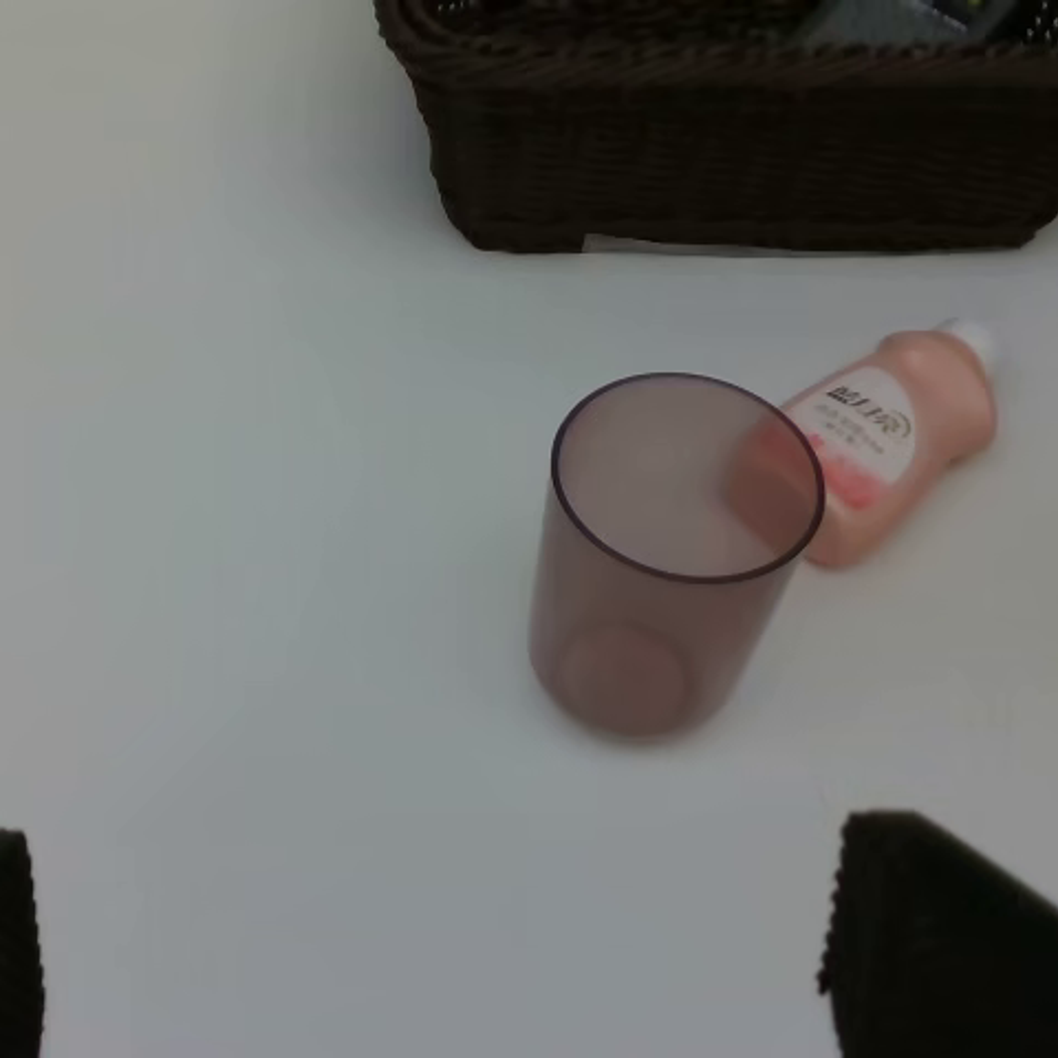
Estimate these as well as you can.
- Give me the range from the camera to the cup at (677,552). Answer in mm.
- 383 mm.
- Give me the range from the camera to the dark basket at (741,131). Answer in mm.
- 469 mm.
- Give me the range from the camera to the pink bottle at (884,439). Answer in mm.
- 422 mm.
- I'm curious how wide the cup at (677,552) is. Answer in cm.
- Around 6 cm across.
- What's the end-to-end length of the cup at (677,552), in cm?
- Probably 11 cm.
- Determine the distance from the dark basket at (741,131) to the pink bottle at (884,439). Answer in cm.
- Around 12 cm.
